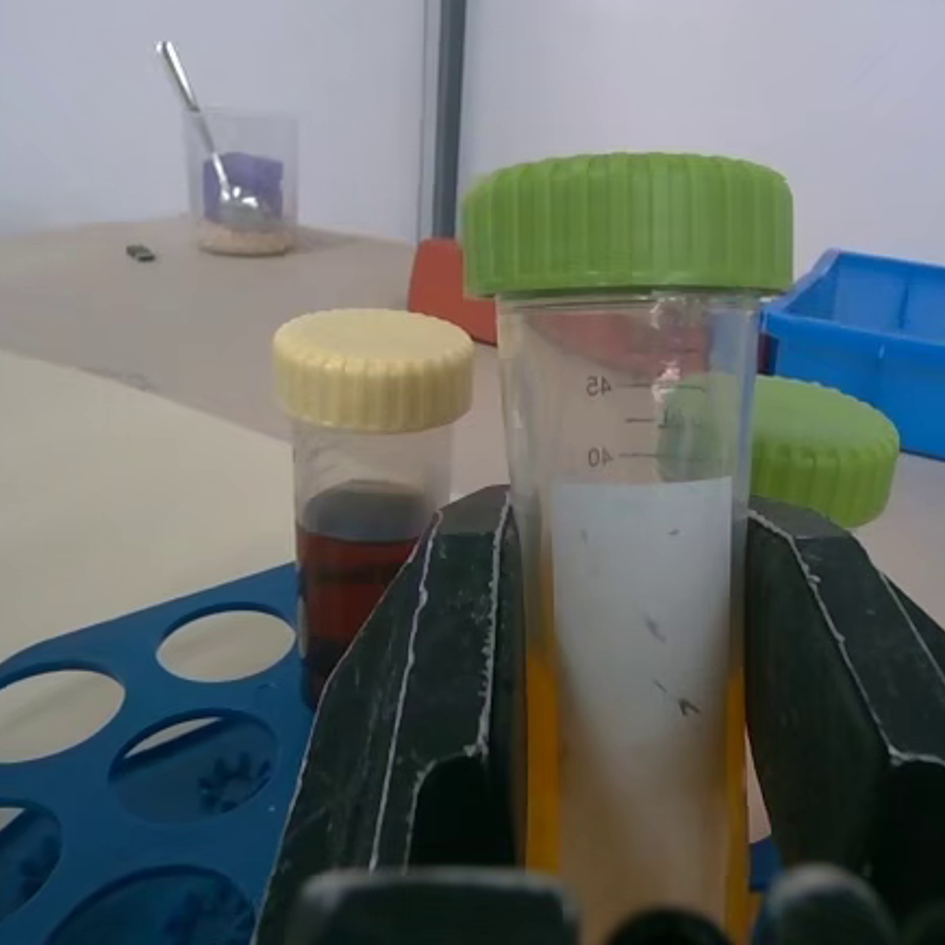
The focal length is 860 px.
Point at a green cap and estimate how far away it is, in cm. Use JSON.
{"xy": [628, 218], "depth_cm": 7.3}
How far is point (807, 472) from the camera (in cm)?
11.2
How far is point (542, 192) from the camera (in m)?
0.07
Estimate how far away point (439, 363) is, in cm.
14.9
